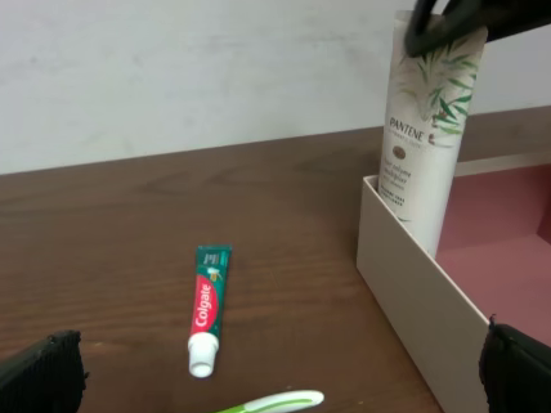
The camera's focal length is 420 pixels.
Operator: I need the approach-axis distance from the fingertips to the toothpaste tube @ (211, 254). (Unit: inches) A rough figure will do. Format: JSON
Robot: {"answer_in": 10}
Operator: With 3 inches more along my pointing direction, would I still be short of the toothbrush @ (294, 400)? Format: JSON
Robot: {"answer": true}
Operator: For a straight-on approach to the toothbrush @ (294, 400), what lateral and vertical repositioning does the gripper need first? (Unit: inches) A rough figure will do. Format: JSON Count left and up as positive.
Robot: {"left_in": -1, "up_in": -6}
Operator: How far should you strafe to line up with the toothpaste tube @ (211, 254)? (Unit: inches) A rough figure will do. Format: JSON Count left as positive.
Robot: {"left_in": 2}
